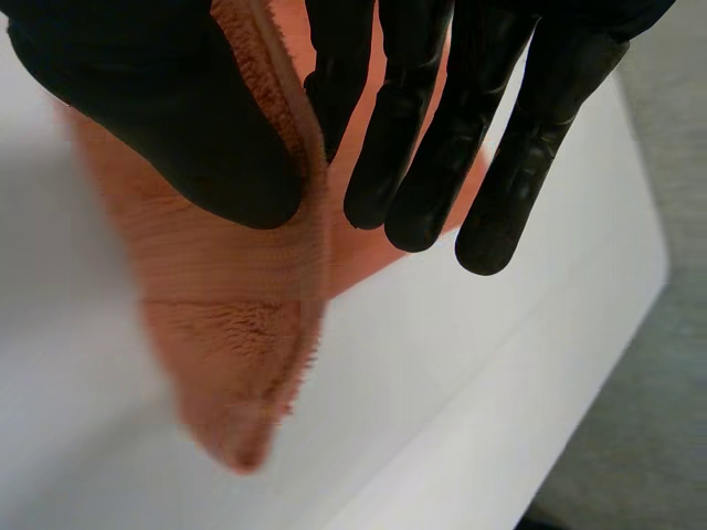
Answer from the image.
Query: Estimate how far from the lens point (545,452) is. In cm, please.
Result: 38.3 centimetres
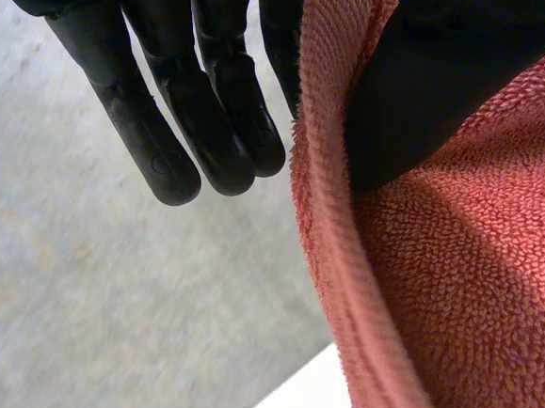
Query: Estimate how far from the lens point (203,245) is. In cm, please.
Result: 72.1 centimetres
